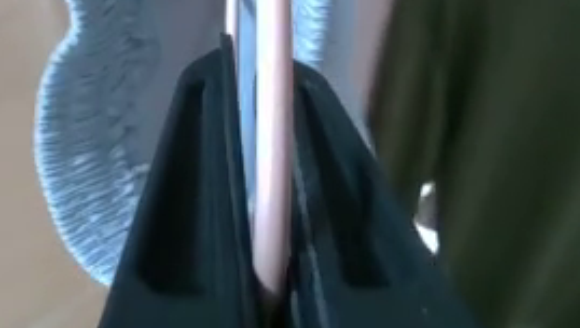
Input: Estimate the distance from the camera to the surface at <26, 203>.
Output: 1.34 meters
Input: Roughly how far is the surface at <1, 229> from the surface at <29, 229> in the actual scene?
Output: 0.06 meters
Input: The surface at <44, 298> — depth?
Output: 1.24 meters
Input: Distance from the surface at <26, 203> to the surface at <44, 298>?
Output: 0.21 meters
